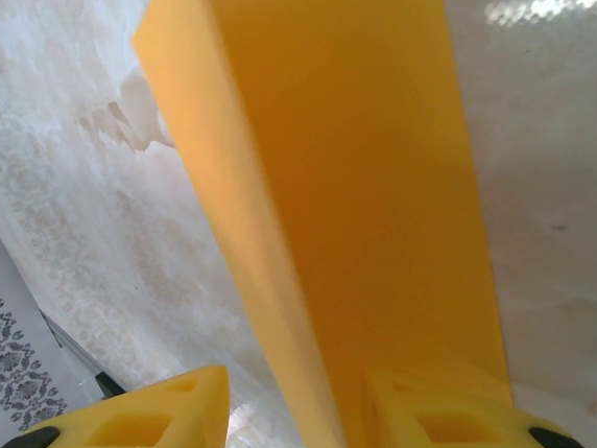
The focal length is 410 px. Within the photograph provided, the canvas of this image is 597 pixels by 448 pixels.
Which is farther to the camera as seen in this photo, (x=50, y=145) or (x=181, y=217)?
(x=50, y=145)

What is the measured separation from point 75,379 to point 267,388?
61.0 centimetres

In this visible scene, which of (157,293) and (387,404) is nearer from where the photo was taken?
(387,404)

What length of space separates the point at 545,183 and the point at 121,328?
309 millimetres

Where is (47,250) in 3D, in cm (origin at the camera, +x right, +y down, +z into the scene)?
(-22.7, 2.4, 36.4)

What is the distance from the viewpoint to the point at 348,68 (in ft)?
0.27

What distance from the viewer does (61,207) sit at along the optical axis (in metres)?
0.27

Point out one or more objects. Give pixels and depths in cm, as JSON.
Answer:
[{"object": "paper", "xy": [354, 184], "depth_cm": 9.2}]

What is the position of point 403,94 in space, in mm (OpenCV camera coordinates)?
(19, -24, 76)

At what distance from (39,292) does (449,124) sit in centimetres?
58.3

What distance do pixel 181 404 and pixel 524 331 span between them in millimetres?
68

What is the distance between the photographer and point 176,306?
0.21 m

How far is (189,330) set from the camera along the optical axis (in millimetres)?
212

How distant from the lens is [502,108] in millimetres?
68

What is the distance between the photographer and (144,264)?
214 mm

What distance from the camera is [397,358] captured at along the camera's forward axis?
108 mm

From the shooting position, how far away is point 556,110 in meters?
0.06

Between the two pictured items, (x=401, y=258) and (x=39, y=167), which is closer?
(x=401, y=258)
